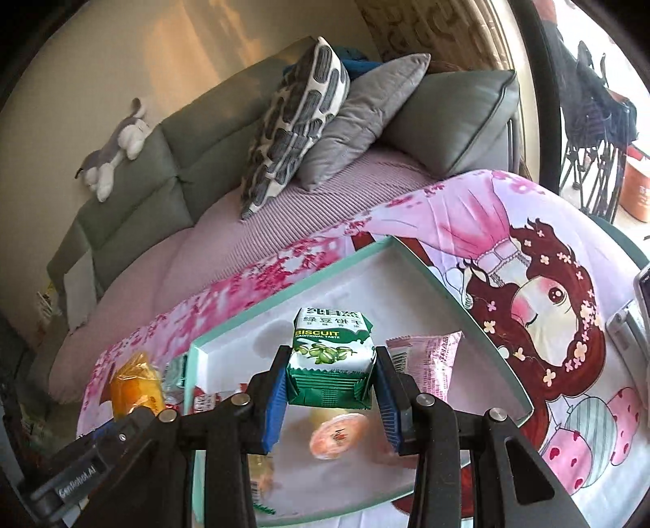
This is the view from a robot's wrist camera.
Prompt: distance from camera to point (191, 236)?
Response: 702 mm

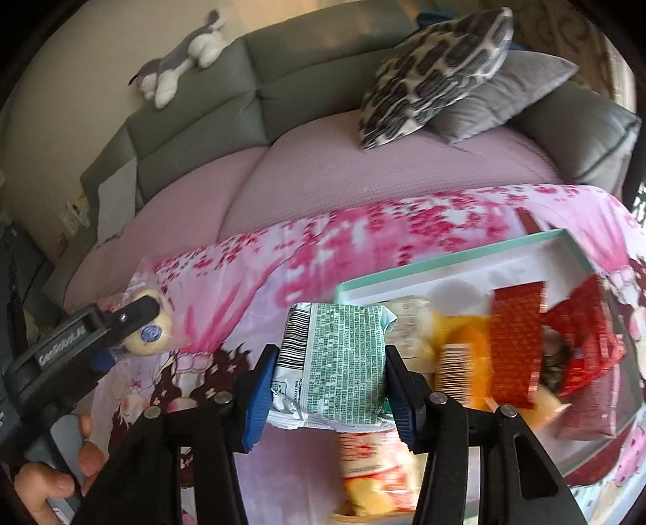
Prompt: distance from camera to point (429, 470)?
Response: 46 mm

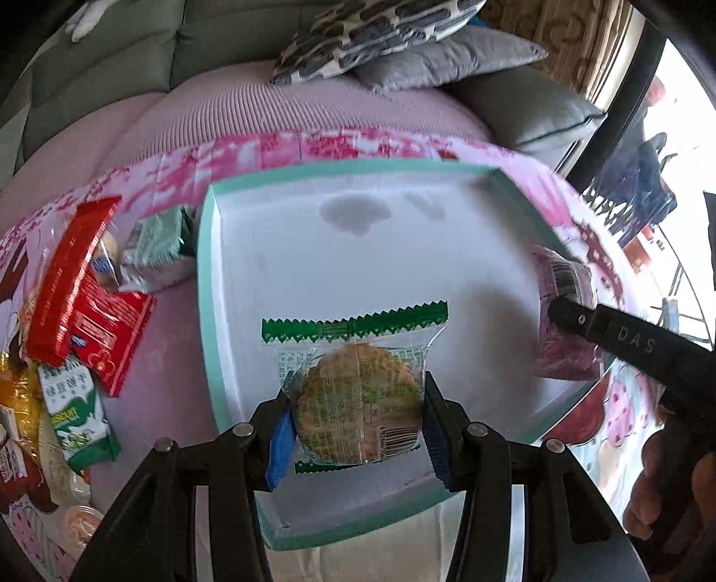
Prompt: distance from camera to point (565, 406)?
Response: 134 mm

